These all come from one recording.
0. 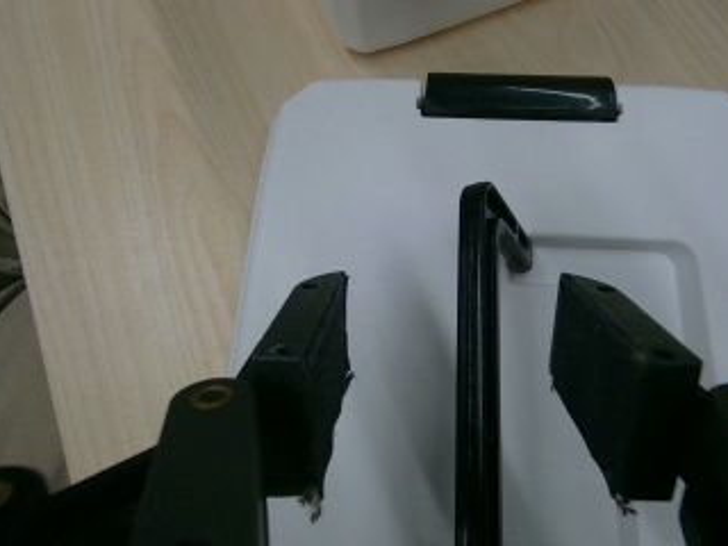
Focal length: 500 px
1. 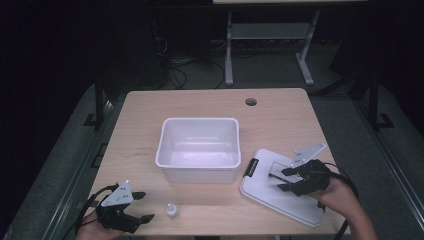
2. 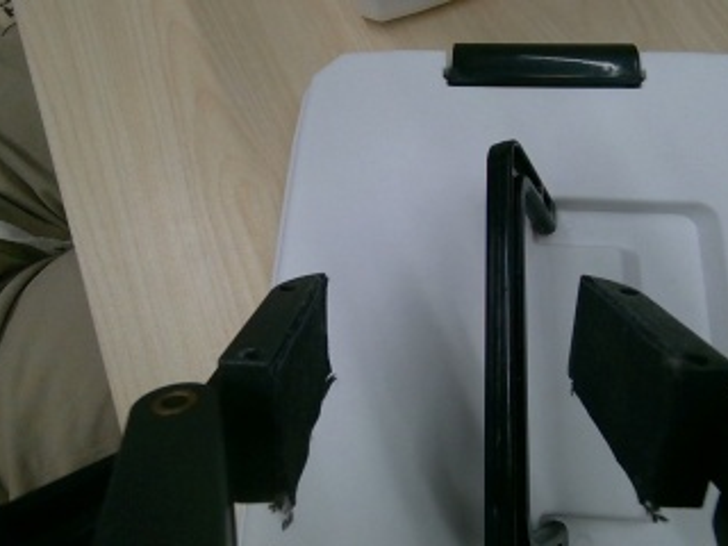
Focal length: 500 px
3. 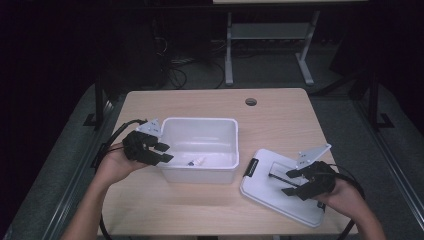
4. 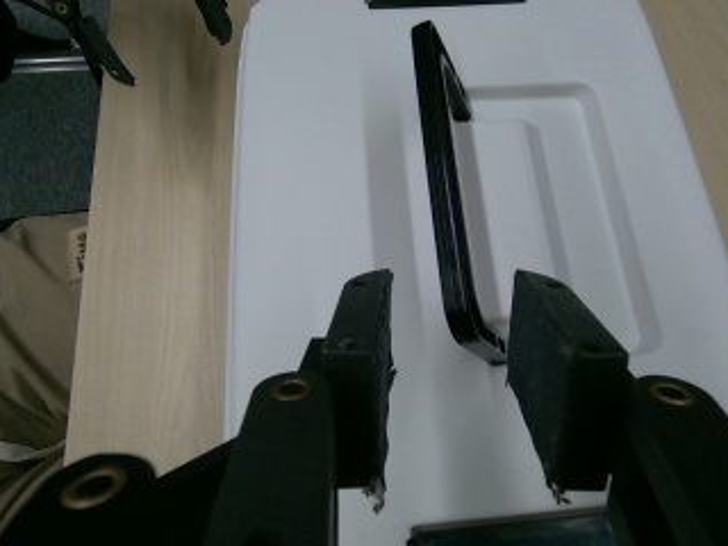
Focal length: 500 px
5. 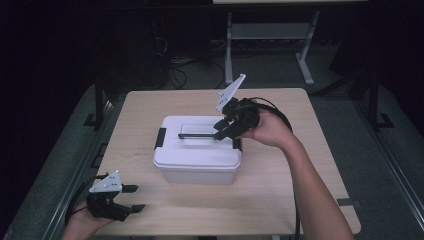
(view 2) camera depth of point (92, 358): 28.6 cm
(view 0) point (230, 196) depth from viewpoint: 20.5 cm
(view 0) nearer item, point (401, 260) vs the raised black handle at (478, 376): the raised black handle at (478, 376)
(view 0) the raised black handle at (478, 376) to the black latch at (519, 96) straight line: 12.7 cm
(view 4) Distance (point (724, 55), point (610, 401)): 44.1 cm
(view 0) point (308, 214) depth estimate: 17.4 cm
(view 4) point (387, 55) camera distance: 21.0 cm
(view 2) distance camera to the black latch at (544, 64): 18.2 cm
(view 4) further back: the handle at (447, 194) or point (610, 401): the handle at (447, 194)
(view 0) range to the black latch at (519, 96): 17.8 cm
